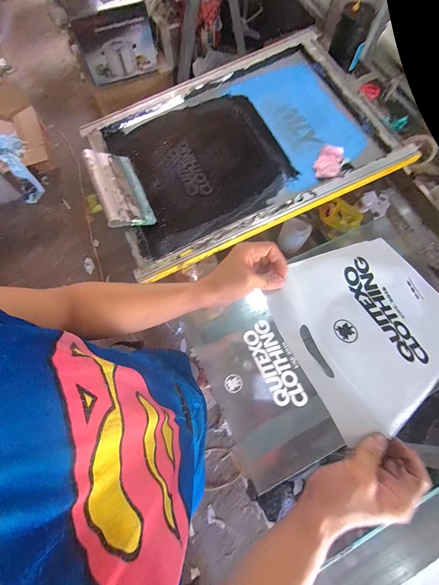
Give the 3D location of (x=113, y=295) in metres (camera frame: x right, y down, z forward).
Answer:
(-0.149, 0.004, 0.351)

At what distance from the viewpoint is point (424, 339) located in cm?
41.7

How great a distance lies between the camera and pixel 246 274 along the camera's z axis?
320 mm

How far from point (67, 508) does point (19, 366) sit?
0.351 ft

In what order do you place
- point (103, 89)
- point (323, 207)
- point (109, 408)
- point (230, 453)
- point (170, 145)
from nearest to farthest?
point (109, 408) → point (170, 145) → point (230, 453) → point (323, 207) → point (103, 89)

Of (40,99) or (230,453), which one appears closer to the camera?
(230,453)

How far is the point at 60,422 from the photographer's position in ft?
0.626

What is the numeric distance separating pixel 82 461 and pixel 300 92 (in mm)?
931

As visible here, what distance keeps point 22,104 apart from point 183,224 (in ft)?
6.135

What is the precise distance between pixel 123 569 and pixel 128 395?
0.449ft

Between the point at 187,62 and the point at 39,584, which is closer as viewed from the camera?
the point at 39,584

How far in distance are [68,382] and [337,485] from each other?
29.6 centimetres

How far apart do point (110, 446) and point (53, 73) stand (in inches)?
113.94

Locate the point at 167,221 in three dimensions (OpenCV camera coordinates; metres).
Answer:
(-0.137, -0.186, 0.656)

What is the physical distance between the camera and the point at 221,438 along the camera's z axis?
1283 mm

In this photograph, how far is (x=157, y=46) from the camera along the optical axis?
1699mm

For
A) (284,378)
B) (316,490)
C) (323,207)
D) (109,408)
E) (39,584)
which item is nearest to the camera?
(39,584)

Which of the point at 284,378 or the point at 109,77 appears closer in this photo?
the point at 284,378

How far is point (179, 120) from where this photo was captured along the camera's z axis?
74.2 cm

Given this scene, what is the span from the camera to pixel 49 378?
0.661ft

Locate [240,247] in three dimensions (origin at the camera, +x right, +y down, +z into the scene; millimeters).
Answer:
(28, -60, 338)

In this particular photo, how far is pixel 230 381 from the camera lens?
1.790ft

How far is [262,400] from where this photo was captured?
124.8cm
